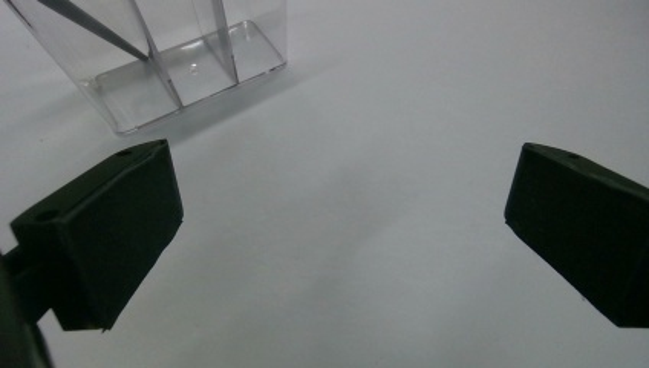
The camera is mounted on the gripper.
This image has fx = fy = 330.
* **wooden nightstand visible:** no
* **pixel of the box:** (176, 69)
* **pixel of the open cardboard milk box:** not in the image
* **Distance (the surface at (348, 259), the surface at (326, 123)):** 3.7 inches
